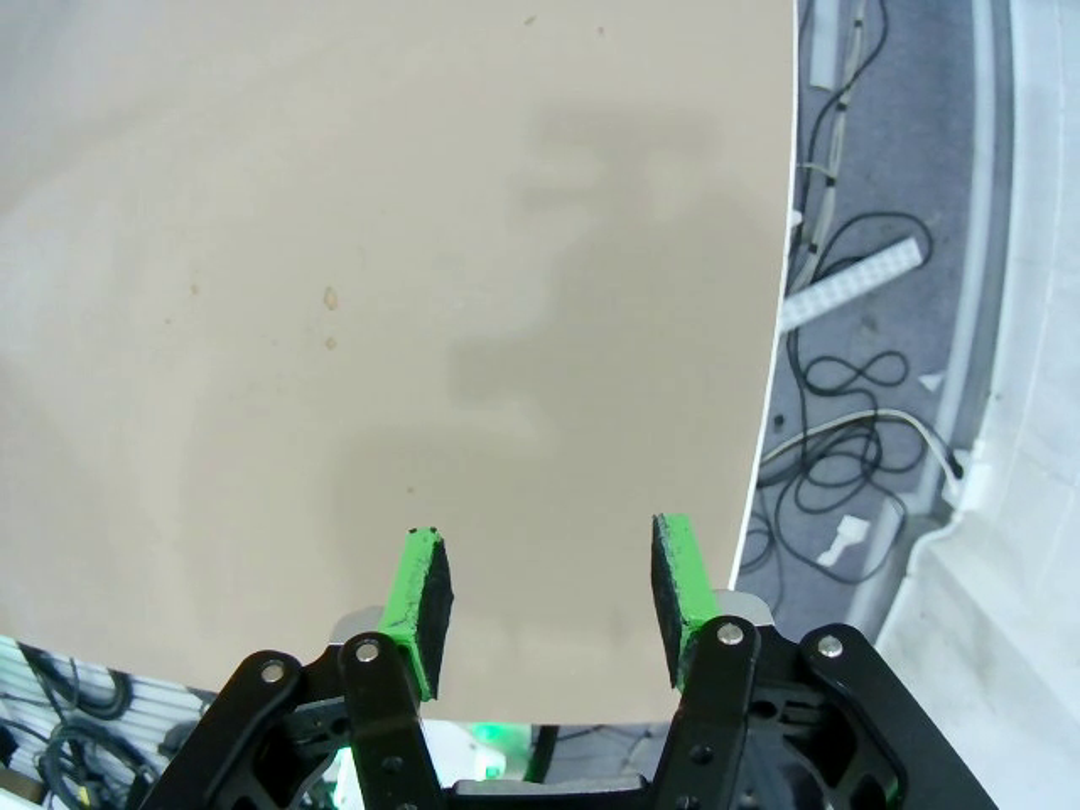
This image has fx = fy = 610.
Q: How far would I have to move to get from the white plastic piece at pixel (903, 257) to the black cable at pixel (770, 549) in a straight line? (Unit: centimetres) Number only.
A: 74.2
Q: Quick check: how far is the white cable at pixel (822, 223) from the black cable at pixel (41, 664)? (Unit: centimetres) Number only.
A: 149.9
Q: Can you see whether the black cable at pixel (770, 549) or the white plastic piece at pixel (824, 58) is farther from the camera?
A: black cable
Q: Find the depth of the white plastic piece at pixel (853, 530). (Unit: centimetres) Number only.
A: 136.0
